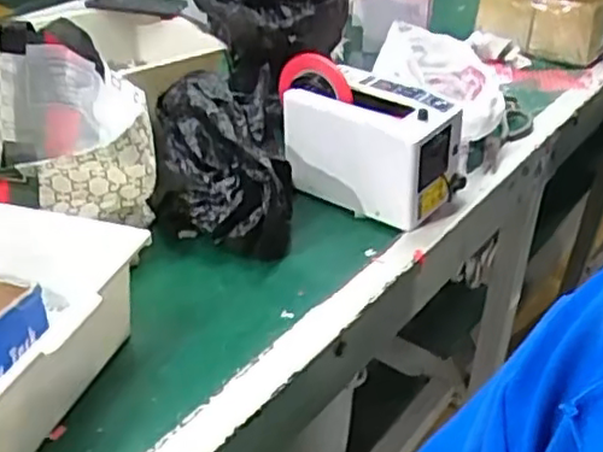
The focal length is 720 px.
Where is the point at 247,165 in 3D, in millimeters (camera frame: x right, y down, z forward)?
(-67, -76, 918)

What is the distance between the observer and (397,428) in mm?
1442

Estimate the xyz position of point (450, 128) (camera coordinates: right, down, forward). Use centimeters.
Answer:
(19.2, -12.6, 91.6)

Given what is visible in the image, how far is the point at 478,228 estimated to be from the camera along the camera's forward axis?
1.00 m

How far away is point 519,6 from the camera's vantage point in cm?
140.6

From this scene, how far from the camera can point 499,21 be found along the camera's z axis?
1.40 meters

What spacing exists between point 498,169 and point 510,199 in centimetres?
5.3

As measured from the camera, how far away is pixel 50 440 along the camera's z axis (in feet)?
2.25

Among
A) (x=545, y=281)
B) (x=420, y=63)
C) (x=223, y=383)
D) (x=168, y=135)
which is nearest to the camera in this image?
(x=223, y=383)

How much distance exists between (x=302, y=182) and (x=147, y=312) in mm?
302

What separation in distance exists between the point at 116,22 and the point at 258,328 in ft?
2.36

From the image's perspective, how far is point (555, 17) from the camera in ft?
4.60

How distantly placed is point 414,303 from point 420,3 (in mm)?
711

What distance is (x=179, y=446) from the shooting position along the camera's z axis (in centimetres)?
66.6

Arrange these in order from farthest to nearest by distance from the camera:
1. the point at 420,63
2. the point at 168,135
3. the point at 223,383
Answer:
1. the point at 420,63
2. the point at 168,135
3. the point at 223,383

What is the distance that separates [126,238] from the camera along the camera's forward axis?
0.75 m

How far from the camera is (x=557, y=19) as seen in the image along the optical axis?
1398 mm

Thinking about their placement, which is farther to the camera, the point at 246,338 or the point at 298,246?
the point at 298,246

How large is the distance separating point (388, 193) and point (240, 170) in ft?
0.63

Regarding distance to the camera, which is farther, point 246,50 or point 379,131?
point 246,50

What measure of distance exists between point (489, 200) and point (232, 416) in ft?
1.68

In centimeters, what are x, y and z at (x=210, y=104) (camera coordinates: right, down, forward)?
(-12.1, -16.3, 98.1)
